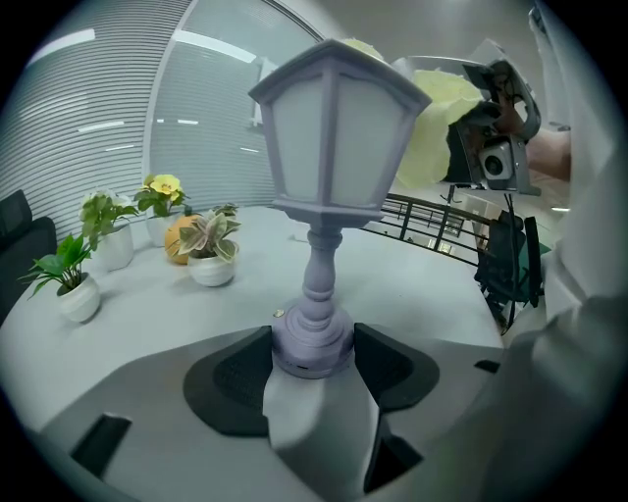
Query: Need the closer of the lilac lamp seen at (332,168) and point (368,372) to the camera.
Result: The lilac lamp seen at (332,168)
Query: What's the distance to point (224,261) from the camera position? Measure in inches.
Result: 5.9in
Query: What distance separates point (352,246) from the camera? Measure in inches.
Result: 14.0in
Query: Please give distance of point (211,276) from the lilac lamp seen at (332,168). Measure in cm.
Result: 16.8cm
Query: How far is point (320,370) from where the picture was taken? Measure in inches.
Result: 3.3in
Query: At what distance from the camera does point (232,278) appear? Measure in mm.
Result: 183mm
